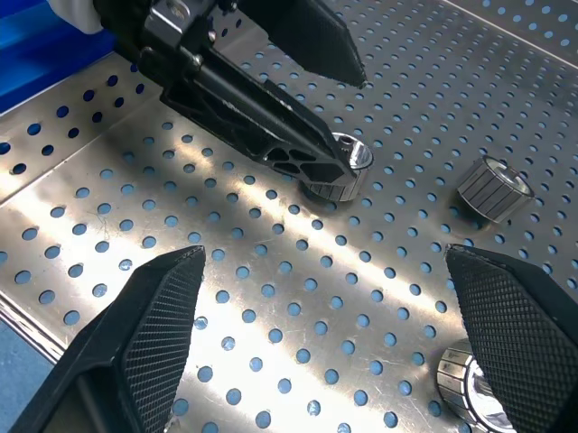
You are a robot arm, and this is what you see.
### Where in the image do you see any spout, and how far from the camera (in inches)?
I can't spot any spout.

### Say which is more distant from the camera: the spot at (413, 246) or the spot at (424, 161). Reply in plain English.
The spot at (424, 161) is the farther one.

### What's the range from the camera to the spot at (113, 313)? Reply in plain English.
It's 2.6 inches away.

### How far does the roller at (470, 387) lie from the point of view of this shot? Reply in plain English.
The roller at (470, 387) sits about 5.9 inches away.

